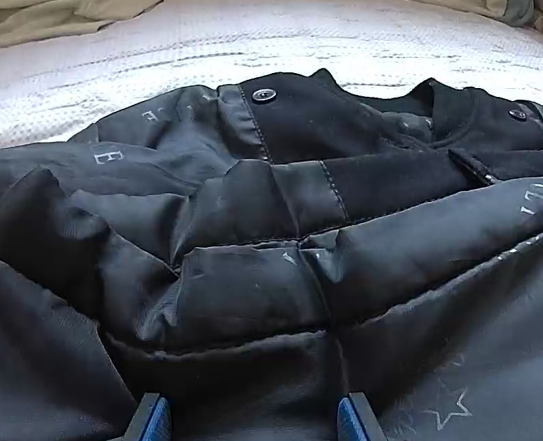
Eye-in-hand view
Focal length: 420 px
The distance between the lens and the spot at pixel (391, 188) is 14.9 centimeters.
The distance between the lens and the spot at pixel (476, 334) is 11.4 centimeters.
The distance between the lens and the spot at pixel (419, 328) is 11.2 centimeters.
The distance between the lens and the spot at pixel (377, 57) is 41.1 centimeters.
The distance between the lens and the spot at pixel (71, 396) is 9.6 centimeters.
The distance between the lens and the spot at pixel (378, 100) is 29.0 centimeters.
